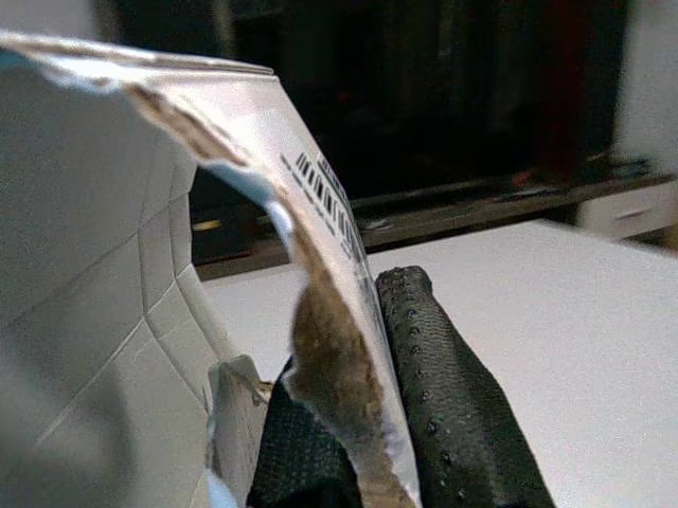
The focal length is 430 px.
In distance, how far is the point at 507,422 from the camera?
59 mm

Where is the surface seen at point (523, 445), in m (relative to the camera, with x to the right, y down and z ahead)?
(0.025, 0.027, 0.058)

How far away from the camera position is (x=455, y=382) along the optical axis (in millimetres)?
63

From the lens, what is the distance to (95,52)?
58 mm

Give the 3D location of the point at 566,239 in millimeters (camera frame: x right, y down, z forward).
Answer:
(437, -17, 822)

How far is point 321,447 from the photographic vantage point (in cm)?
6.3

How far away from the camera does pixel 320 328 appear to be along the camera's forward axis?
6.3 cm

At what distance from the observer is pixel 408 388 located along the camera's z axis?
0.065 meters

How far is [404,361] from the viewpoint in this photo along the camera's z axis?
0.067 metres

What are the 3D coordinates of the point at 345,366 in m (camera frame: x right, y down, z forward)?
(0.001, 0.017, 0.063)

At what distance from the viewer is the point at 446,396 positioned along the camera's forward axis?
0.062 metres

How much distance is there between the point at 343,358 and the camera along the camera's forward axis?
63 mm
